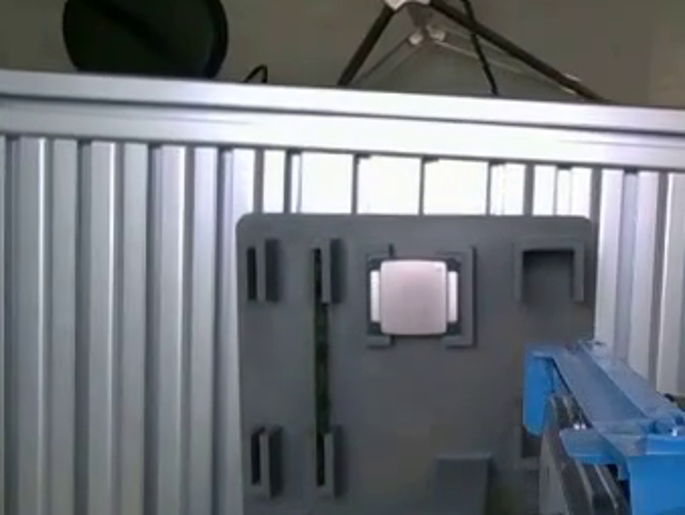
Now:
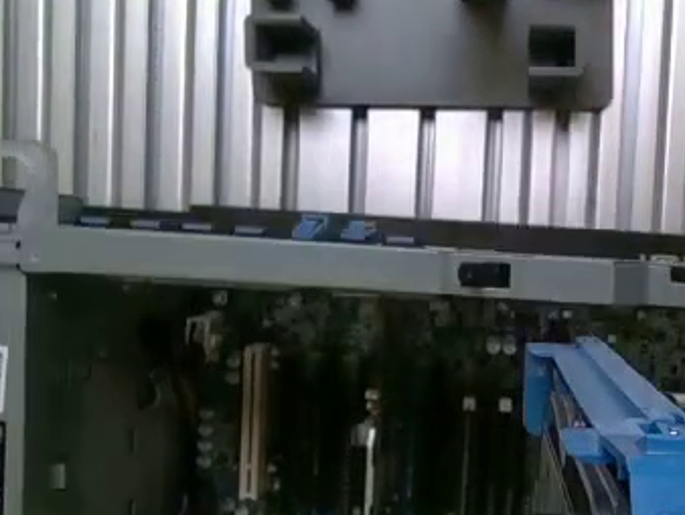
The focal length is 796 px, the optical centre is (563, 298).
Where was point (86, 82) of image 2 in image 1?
out of view
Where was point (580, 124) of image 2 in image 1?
out of view
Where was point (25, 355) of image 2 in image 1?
out of view
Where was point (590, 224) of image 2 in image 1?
out of view
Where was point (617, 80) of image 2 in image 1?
out of view
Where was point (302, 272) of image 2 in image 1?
out of view
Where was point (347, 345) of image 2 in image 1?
out of view
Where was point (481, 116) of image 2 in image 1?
out of view
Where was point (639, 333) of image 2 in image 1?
out of view
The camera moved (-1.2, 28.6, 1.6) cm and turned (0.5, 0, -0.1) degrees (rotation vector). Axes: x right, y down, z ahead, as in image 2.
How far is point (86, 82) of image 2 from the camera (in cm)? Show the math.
In image 1: out of view, so can't triangulate
Depth ≈ 45.6 cm
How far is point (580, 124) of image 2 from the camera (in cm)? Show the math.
In image 1: out of view, so can't triangulate
Depth ≈ 47.3 cm
